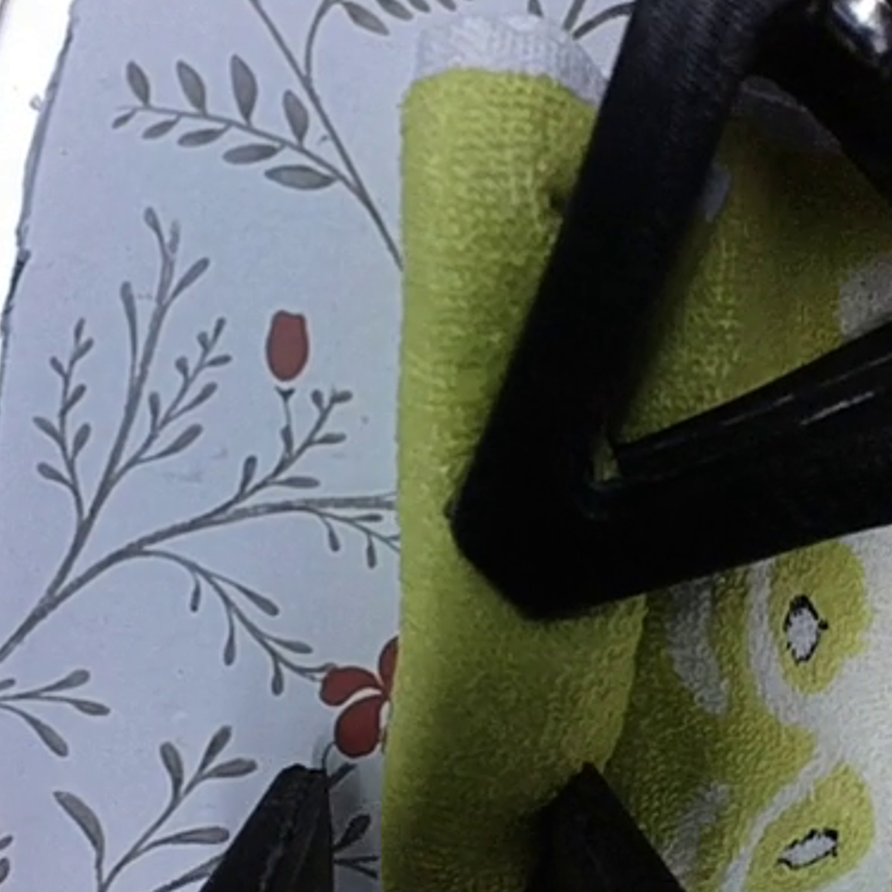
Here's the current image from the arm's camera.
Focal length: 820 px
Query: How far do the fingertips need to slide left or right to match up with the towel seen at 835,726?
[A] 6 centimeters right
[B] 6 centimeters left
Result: [A]
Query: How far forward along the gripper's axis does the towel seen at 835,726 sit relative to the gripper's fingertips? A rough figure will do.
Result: 1 centimeter
